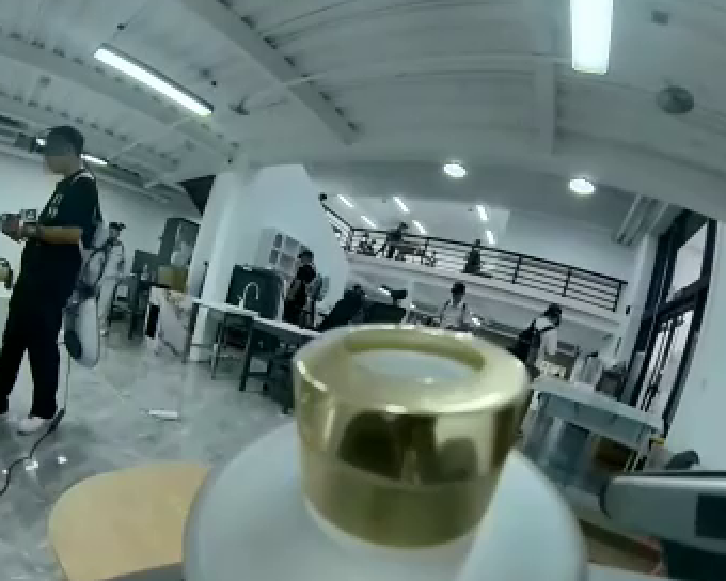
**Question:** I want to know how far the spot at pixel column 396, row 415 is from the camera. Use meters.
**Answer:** 0.06

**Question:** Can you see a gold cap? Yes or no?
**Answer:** Yes

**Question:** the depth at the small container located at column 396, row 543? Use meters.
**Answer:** 0.05

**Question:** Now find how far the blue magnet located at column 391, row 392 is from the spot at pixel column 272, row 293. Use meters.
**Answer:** No blue magnet in this image

